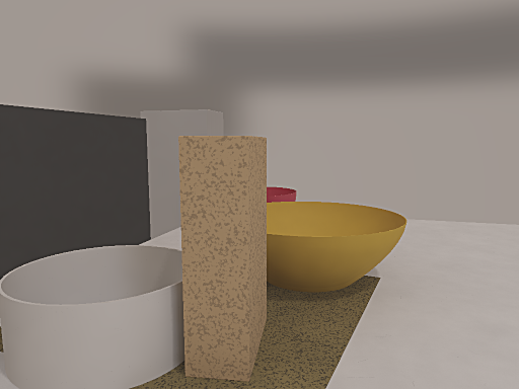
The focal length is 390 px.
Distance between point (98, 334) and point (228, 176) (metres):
0.145m
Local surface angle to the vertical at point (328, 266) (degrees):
36 deg
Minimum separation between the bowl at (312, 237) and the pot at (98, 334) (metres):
0.070m
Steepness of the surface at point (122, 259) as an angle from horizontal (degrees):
90 deg
